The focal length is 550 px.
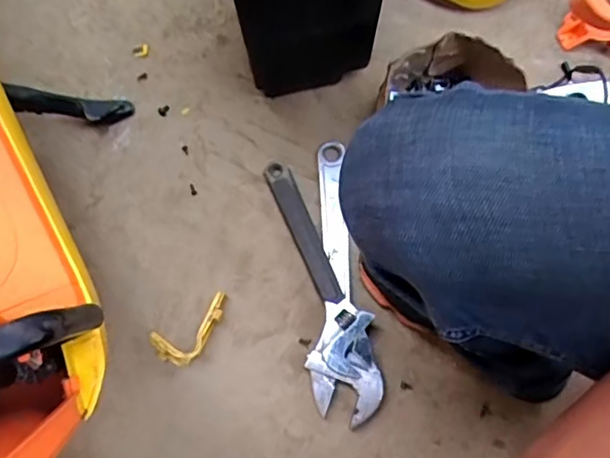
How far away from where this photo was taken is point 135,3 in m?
0.840

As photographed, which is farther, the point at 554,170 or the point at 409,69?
the point at 409,69

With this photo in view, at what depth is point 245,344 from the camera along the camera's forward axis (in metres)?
0.689

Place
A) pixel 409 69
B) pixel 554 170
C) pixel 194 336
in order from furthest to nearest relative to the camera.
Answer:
pixel 409 69, pixel 194 336, pixel 554 170

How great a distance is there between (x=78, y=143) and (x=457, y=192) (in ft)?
2.156

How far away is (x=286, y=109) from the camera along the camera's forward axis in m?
0.771

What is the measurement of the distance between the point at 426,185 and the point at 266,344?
1.592 ft

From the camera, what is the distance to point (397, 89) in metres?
0.779

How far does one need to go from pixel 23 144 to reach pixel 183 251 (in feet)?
0.798

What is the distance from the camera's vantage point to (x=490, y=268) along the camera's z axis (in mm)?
244

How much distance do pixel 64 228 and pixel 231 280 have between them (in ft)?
0.792

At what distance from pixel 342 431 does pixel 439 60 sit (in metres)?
0.495

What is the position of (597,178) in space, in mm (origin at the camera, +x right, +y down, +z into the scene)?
(129, -22, 242)

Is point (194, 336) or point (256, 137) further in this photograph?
point (256, 137)

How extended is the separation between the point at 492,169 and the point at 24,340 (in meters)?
0.244

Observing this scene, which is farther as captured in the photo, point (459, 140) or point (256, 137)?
point (256, 137)

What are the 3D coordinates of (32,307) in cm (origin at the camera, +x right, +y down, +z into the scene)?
(-23.4, 6.7, 47.0)

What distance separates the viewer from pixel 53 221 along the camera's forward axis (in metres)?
0.517

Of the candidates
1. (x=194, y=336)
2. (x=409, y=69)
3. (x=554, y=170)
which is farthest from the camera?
(x=409, y=69)

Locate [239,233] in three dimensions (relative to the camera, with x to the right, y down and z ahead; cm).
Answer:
(-8.7, 0.6, 72.9)

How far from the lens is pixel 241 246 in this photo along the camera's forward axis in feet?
2.380

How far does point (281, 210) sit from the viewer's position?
0.729 meters

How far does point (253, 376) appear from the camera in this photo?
676 mm
